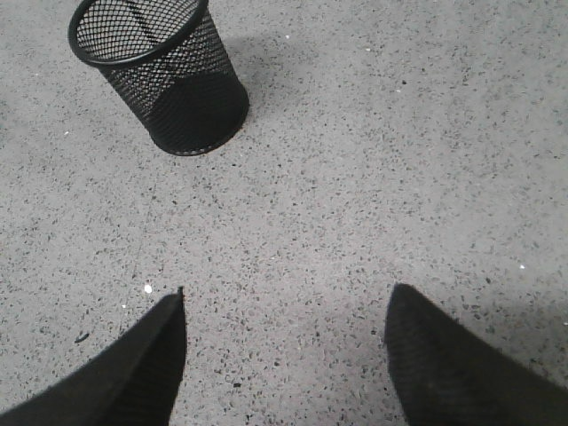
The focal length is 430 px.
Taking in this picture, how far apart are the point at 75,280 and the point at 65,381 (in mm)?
240

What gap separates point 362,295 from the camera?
244 millimetres

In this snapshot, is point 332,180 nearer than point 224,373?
No

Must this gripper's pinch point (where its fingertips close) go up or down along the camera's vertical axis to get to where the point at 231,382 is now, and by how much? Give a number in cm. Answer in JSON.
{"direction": "down", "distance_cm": 6.5}

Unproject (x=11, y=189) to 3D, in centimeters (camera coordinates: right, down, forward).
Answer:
(-21.8, -1.1, 34.7)

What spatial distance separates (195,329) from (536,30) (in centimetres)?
30.3

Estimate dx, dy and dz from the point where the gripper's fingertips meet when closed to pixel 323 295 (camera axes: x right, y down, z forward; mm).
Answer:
(20, 21, 132)

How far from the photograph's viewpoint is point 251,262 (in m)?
0.27

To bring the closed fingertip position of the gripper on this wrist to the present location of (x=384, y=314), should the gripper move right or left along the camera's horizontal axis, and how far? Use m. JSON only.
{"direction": "right", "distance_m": 0.052}

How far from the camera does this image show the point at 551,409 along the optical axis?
61mm

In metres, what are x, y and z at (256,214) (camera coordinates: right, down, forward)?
(-0.020, 0.007, 0.285)

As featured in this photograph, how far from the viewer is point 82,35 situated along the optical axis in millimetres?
267

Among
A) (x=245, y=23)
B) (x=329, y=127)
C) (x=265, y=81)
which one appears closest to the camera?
(x=329, y=127)

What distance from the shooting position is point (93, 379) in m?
0.07

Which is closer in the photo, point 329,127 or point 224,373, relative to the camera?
point 224,373

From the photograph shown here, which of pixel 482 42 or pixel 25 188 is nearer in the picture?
pixel 482 42

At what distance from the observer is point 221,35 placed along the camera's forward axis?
38.2cm

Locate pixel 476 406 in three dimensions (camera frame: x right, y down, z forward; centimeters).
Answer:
(2.9, 3.1, 6.7)

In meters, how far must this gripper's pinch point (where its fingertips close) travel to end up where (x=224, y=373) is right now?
0.14

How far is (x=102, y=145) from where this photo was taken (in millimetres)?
348

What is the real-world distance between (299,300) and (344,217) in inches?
2.29

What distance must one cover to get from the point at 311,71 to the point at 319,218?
0.420 ft

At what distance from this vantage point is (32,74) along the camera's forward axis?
41.5 centimetres

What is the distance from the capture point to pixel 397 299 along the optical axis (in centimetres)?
10.4

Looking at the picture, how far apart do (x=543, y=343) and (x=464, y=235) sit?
6.5cm

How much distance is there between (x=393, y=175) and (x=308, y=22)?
0.17 m

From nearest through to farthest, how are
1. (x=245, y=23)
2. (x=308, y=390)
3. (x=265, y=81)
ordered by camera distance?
1. (x=308, y=390)
2. (x=265, y=81)
3. (x=245, y=23)
